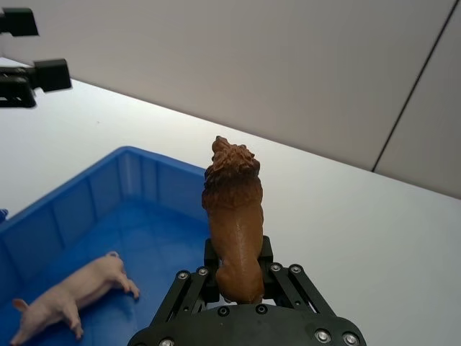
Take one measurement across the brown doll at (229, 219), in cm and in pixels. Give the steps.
Physical span ≈ 3.0 cm
Opposite edges: (209, 220), (263, 219)
Apparent span = √((263 − 209)² + (220 − 219)²) = 54 px
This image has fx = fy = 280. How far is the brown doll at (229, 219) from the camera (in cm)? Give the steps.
Depth = focal length × physical span ÷ apparent span = 280 × 3.0 ÷ 54 = 15.6 cm
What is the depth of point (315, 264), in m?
0.325
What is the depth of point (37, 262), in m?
0.260
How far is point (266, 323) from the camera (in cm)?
10.4
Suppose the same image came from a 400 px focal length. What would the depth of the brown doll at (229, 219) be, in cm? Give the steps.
Depth = focal length × physical span ÷ apparent span = 400 × 3.0 ÷ 54 = 22.2 cm
